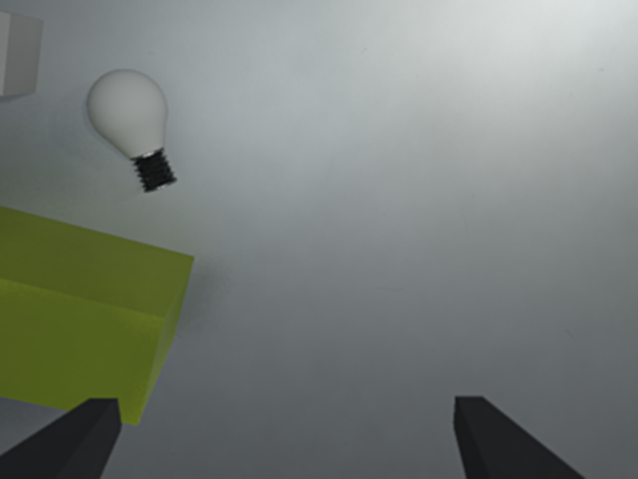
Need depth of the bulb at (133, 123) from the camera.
24.9 cm.
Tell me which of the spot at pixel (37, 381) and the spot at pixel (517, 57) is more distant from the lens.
The spot at pixel (517, 57).
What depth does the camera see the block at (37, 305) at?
22.3 cm.
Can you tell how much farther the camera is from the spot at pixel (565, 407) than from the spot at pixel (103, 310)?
11.4 cm.
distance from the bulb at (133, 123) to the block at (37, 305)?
8.4 cm.
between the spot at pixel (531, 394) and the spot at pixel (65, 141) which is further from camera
The spot at pixel (531, 394).
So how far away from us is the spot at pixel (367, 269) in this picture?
30.8 cm.
